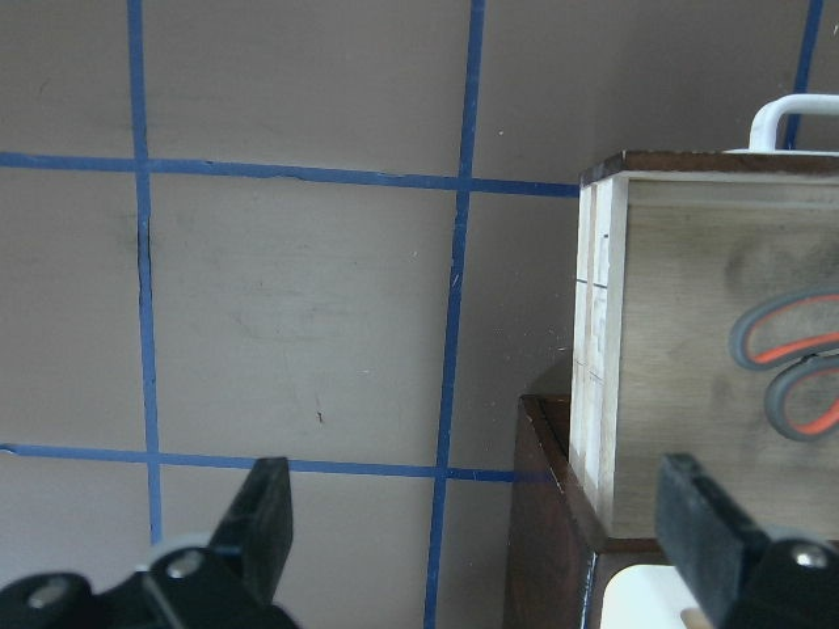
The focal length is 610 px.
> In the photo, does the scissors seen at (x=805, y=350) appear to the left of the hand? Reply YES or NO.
NO
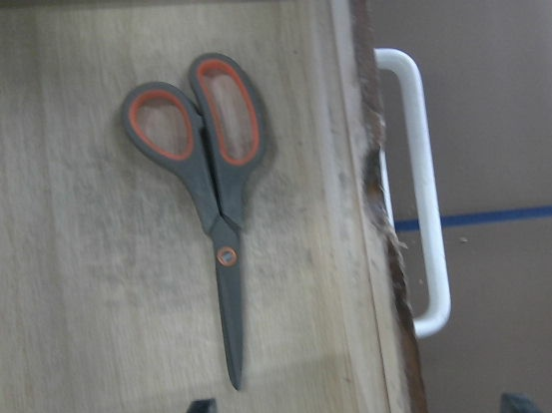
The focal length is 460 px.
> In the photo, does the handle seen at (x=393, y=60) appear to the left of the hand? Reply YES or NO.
NO
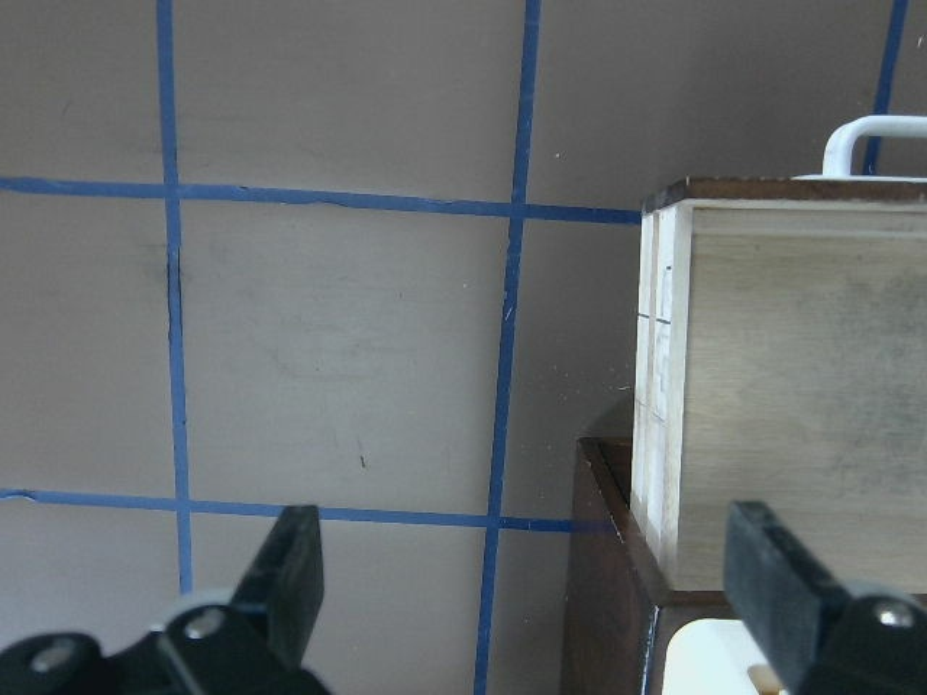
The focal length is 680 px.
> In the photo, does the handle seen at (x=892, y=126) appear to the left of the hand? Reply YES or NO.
NO
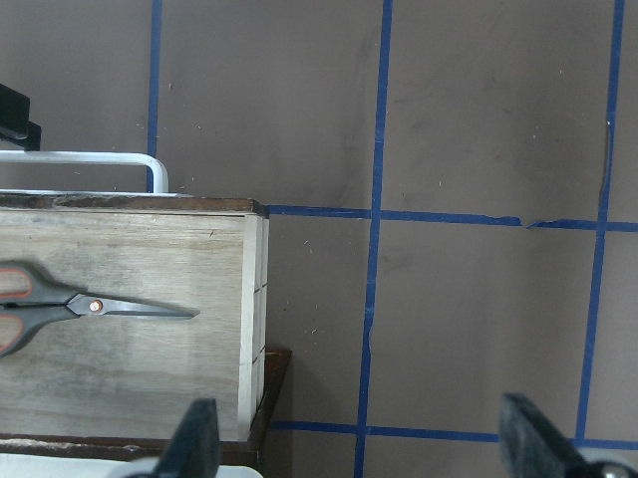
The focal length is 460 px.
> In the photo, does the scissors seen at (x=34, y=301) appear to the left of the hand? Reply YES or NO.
YES
